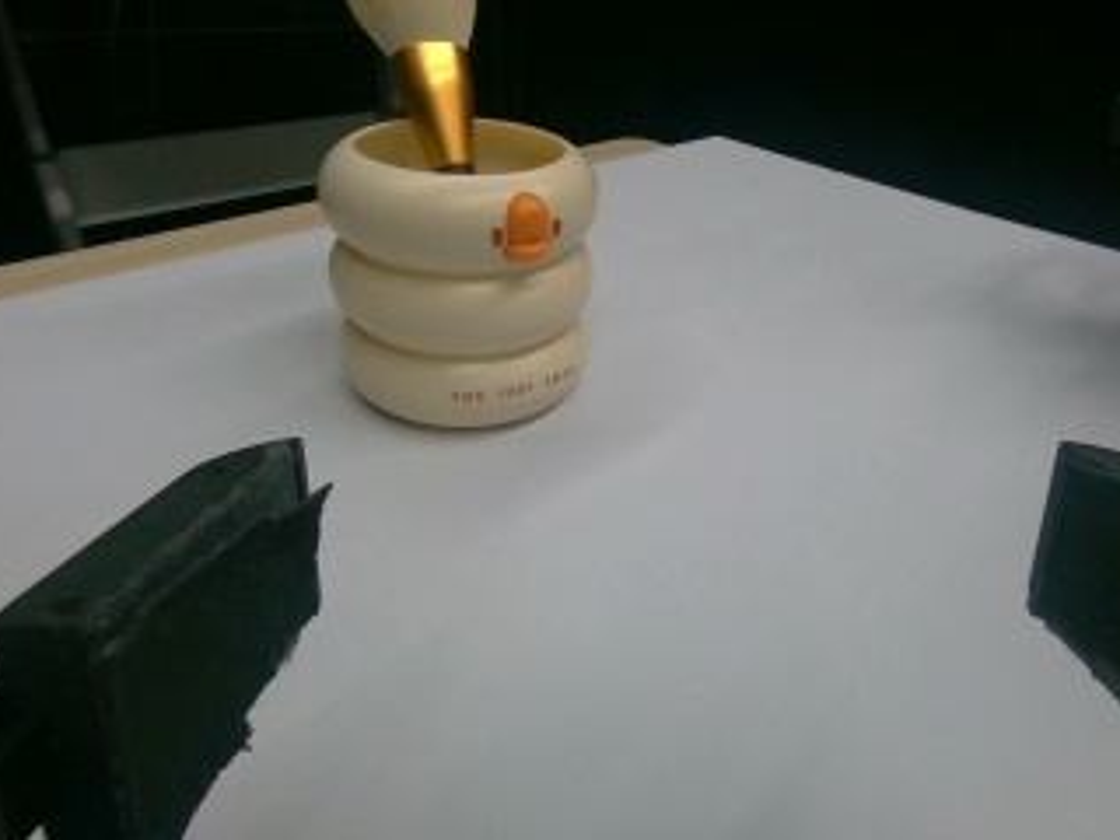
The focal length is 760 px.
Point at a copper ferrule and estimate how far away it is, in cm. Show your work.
Position in the image: (432, 61)
Endpoints: (406, 108), (469, 105)
Size in pixels = √((469 - 406)² + (108 - 105)²) = 63 px
Physical size ≈ 2.4 cm
Depth = focal length · physical size / size in pixels = 760 · 2.4 / 63 = 29.0 cm
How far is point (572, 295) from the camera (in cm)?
28.9
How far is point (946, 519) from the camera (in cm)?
28.6
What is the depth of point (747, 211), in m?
0.55
